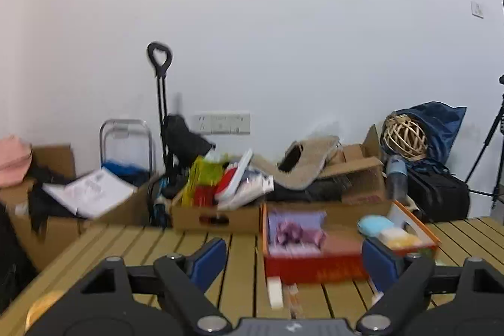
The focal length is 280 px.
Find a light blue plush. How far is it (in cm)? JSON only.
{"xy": [375, 225], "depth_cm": 61.4}
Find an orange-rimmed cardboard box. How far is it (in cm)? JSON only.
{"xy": [315, 270], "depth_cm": 45.4}
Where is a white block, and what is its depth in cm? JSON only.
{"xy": [275, 293], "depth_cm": 41.9}
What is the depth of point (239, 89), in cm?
114.9
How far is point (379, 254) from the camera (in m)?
0.12
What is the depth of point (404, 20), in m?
1.10
